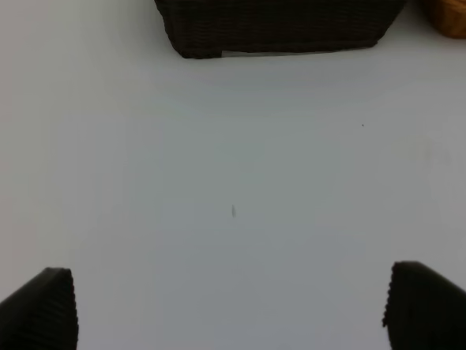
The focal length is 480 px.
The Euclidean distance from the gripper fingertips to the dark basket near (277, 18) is 16.5 in.
